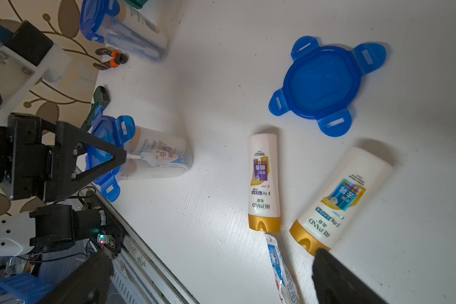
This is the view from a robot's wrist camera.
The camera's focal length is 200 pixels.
how far left or right do the fingers have to go to be in line with the clipped lid @ x=100, y=3
[inches]
Left: 6.9 inches
whats the distance to the white bottle @ x=360, y=173 from the gripper fingers
[inches]
7.4 inches
With 7 inches more along my pointing direction, would I still be short of the clipped lid @ x=100, y=3? True or false?
True
Which direction, up or down in its own view, must the hand go to point right at the clipped lid @ x=100, y=3?
Up
